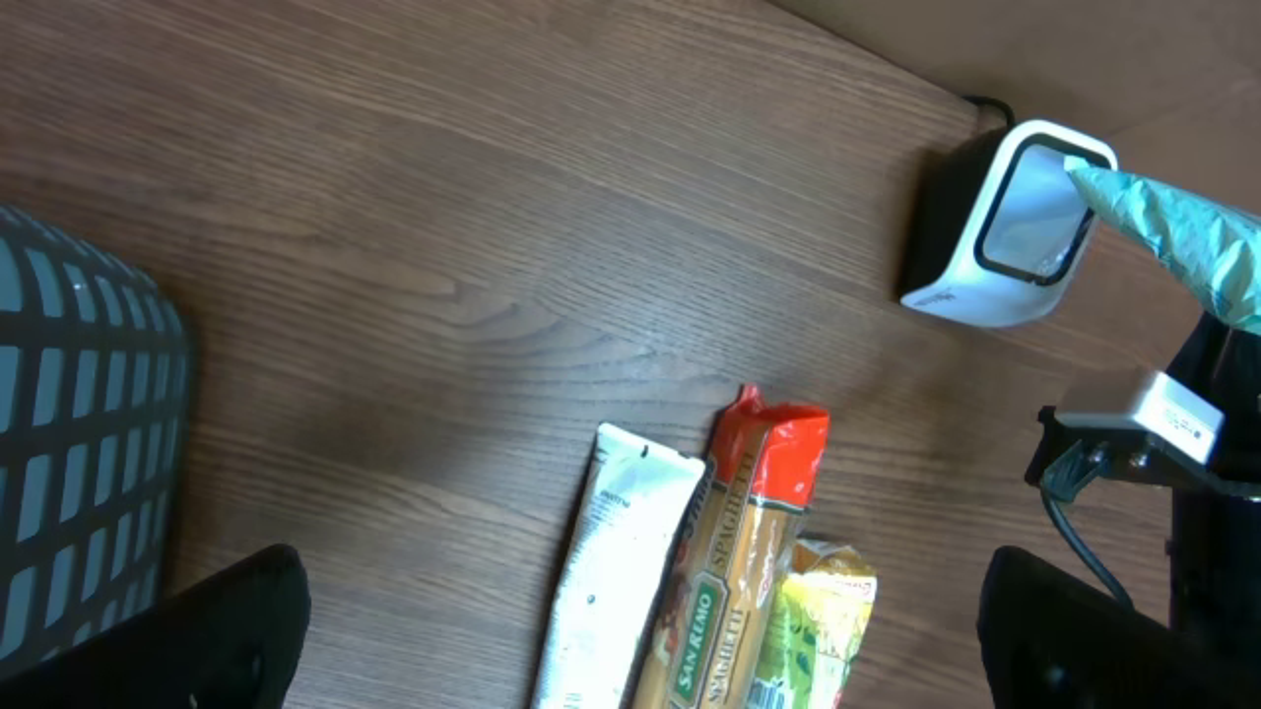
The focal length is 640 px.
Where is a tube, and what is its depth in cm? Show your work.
Position in the image: (641, 475)
Opposite edges: (567, 564), (656, 588)
Size in pixels = sqrt((656 - 567)**2 + (588 - 564)**2) = 92 px
Actual size ~ 5.7 cm
Distance = focal length * actual size / size in pixels = 640 * 5.7 / 92 = 39.7 cm
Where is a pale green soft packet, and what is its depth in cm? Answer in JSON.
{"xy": [1202, 235], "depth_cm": 29.6}
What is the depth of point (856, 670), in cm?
45.3
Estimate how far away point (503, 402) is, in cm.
39.7
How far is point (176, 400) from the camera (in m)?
0.326
